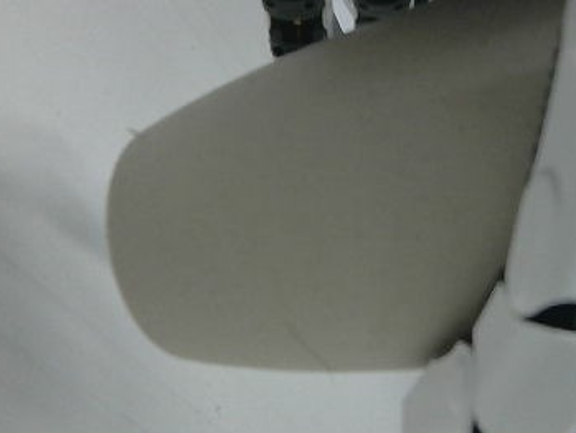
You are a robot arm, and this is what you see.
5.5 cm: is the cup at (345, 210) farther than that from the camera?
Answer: Yes.
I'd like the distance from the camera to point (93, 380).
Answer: 31.8 cm.
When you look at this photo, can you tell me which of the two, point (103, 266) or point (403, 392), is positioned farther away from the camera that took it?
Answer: Point (403, 392).
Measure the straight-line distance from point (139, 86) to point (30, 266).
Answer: 14.1 cm.
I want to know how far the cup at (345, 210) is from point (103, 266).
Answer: 24.1 cm.
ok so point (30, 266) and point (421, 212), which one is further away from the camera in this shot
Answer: Point (30, 266).
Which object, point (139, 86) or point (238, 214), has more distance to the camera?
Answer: Point (139, 86).
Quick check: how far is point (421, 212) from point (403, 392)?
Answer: 54.2 cm.
